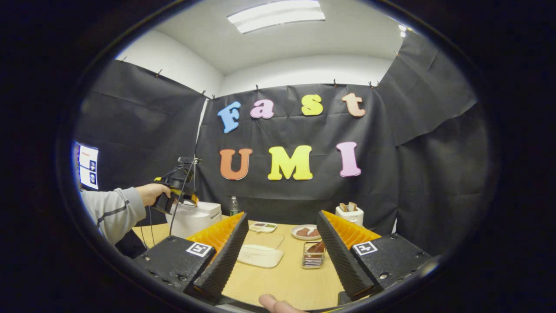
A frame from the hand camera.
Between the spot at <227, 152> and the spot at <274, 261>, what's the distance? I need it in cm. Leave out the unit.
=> 109.9
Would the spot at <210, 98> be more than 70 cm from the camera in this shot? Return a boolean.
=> True
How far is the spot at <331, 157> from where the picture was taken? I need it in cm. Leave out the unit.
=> 104.2
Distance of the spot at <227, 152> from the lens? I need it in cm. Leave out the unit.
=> 124.2
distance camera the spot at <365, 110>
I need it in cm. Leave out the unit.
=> 103.5
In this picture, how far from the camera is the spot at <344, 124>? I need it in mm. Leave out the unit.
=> 1071
